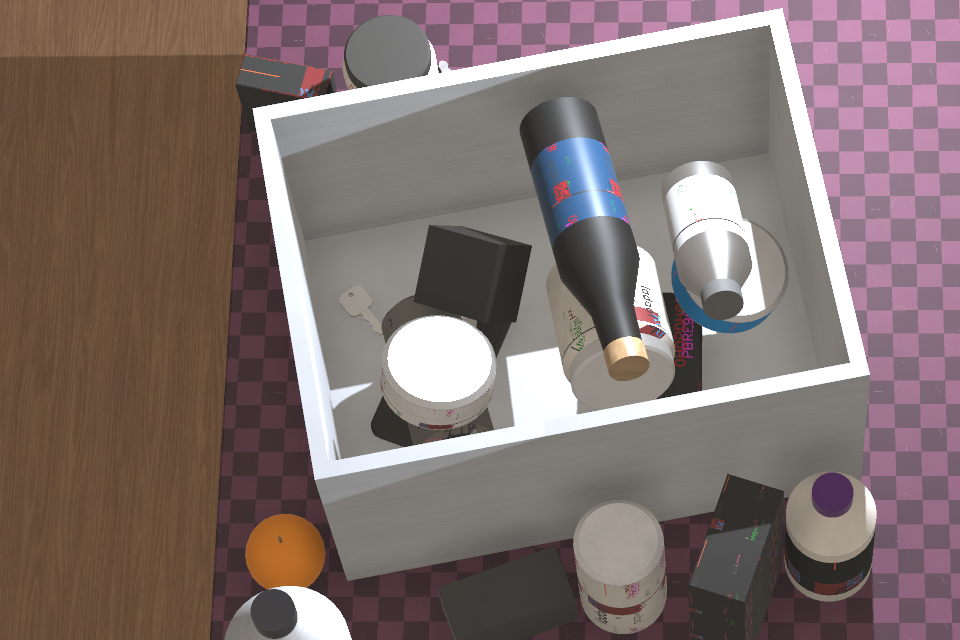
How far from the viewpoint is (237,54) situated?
3641 millimetres

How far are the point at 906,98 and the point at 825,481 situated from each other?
0.418 m

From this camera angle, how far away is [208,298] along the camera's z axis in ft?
11.590

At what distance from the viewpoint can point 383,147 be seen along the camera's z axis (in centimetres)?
265.4

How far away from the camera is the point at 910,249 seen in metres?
2.742

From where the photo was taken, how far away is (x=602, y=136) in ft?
8.496

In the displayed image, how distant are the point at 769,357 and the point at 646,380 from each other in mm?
182

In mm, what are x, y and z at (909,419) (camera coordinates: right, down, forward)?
(331, 77, 2686)

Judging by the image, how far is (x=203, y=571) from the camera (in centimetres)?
341.7

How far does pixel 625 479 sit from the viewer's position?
8.438ft

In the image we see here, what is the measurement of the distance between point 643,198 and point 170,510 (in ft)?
2.790

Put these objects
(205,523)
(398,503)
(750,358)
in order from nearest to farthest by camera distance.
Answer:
(398,503), (750,358), (205,523)

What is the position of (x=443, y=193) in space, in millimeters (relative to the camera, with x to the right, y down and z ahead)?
(-29, -100, 2745)

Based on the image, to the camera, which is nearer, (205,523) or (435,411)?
(435,411)

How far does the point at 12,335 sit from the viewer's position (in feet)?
11.587

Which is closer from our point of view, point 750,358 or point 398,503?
point 398,503

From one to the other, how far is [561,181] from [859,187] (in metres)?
0.326
